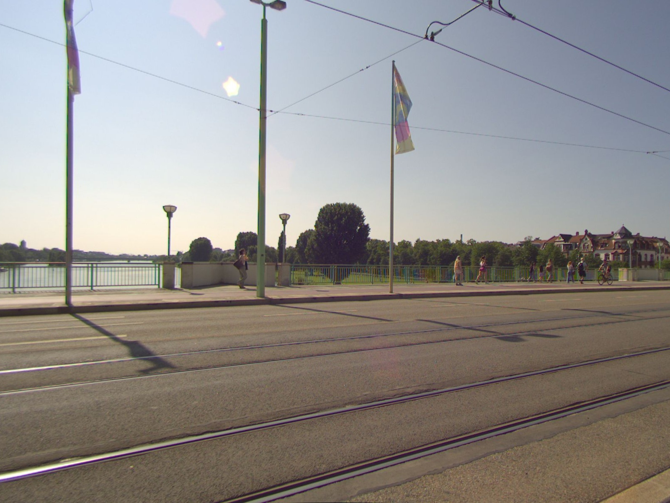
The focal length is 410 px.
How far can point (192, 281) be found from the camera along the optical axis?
61.9 feet

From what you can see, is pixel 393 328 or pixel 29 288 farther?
pixel 29 288

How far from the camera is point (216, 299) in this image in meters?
14.0

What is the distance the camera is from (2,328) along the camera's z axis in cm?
862

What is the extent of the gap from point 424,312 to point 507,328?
3.20m

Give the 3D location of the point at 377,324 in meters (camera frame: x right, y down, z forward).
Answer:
(0.90, 1.46, 8.59)

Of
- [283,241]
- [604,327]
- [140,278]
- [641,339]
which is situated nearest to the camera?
[641,339]

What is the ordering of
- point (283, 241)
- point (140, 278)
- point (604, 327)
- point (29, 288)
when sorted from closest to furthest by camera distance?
point (604, 327) → point (29, 288) → point (140, 278) → point (283, 241)

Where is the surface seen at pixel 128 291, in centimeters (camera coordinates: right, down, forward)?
(-756, 140, 1522)

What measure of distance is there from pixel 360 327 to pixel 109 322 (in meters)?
5.70

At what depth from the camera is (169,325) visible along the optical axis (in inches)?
354

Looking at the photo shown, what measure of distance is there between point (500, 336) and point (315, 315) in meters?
4.86

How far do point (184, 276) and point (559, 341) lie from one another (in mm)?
15481

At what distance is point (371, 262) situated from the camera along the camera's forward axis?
2336 cm

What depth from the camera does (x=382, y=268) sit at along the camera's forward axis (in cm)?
2365

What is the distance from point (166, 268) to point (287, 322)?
34.9 ft

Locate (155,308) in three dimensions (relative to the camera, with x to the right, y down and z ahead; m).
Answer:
(-5.30, 1.63, 12.30)

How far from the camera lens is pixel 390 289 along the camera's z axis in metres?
18.3

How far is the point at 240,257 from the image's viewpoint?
18.6m

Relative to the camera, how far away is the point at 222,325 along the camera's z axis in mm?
9054

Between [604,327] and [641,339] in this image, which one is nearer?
[641,339]

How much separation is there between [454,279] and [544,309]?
12.4 metres

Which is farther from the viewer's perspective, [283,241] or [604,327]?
[283,241]
